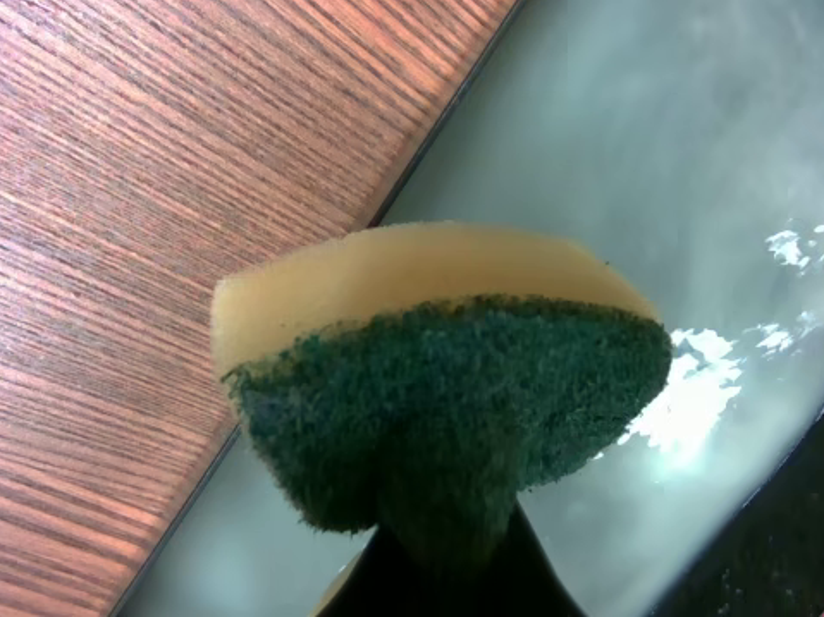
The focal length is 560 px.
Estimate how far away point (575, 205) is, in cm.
14.3
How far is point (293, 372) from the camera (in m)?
0.064
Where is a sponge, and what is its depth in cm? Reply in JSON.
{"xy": [444, 353], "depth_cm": 6.8}
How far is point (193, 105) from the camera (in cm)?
11.4
